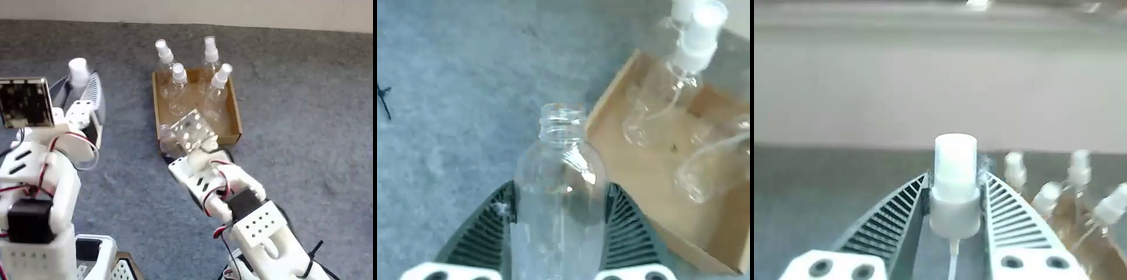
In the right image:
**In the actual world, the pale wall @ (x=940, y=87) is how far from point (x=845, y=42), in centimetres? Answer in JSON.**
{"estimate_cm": 17.4}

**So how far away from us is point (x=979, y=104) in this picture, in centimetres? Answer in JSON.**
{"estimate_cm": 48.7}

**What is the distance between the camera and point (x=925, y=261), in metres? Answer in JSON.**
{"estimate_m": 0.359}

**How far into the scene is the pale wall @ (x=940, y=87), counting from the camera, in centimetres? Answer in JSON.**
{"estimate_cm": 47.1}

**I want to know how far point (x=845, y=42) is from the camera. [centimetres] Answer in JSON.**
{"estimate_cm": 43.3}

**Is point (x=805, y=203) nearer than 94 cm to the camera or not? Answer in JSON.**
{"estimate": true}

